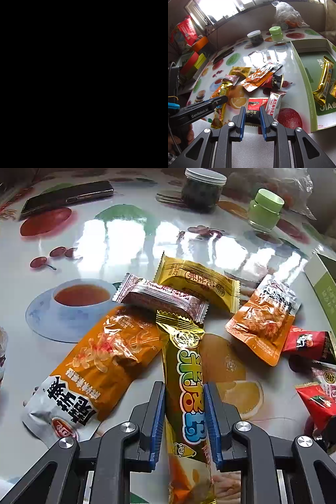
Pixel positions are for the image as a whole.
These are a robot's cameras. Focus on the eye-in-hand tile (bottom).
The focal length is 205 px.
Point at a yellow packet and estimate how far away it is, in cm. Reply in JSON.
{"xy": [201, 279], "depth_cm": 17.0}
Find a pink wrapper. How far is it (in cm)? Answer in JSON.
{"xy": [164, 296], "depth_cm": 15.3}
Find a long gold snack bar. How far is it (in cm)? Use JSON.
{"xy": [184, 342], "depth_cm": 12.3}
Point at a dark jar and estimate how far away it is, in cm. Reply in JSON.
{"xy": [204, 191], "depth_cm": 26.7}
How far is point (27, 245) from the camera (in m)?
0.179
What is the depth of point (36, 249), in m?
0.178
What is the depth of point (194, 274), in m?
0.170
